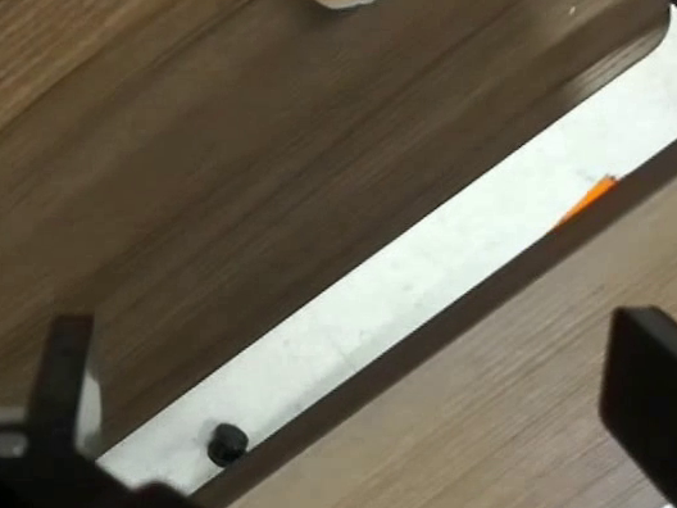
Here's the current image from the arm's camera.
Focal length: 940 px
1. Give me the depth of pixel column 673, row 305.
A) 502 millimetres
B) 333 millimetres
B
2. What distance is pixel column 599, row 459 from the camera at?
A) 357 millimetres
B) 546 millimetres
A
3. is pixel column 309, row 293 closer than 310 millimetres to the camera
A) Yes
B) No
B
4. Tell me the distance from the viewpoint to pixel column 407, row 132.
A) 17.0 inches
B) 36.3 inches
A
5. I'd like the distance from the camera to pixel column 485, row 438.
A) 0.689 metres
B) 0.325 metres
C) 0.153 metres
B
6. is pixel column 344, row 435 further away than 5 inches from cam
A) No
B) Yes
B
